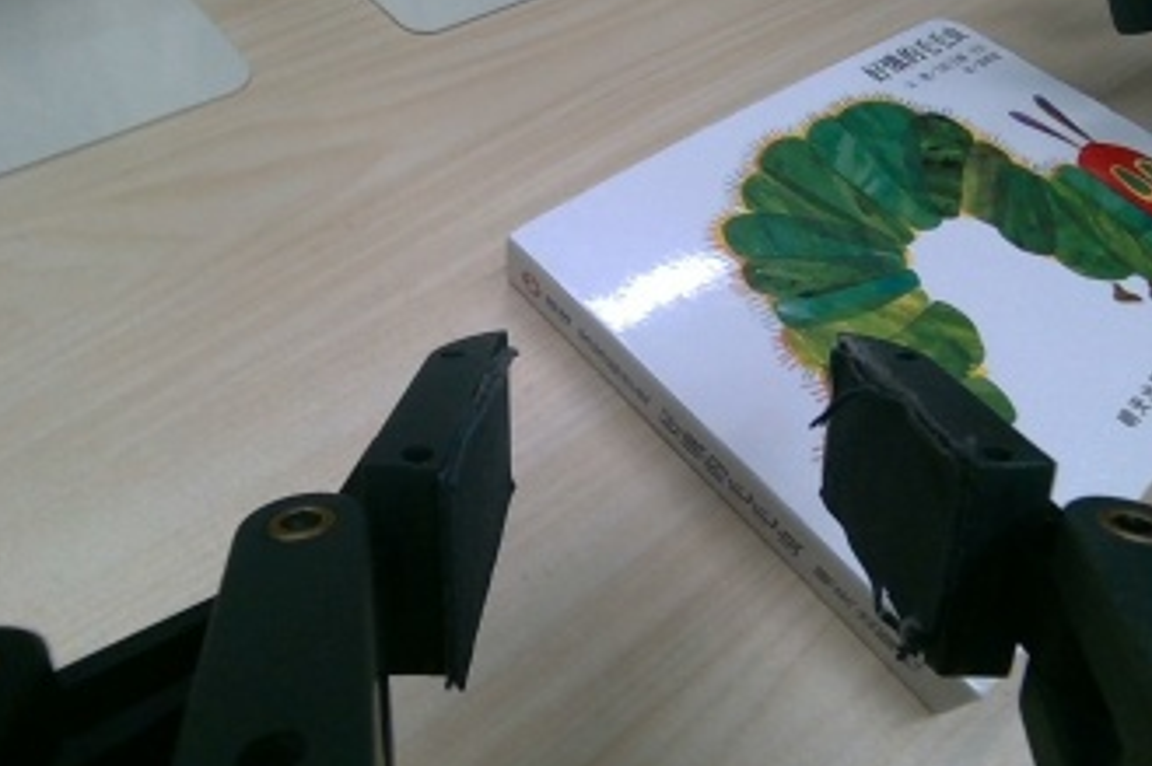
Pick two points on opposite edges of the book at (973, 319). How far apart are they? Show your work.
True span ~ 13.1 cm
Opposite edges: (759, 101), (1144, 493)
Span in the image = sqrt((1144 - 759)**2 + (493 - 101)**2) = 549 px
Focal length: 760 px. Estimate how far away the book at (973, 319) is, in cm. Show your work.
Distance = focal length * true span / span in the image = 760 * 13.1 / 549 = 18.1 cm
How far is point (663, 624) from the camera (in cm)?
14.3
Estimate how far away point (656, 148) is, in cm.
21.9
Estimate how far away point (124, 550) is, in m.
0.142
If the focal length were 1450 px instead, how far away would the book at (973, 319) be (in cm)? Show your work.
Distance = focal length * true span / span in the image = 1450 * 13.1 / 549 = 34.6 cm
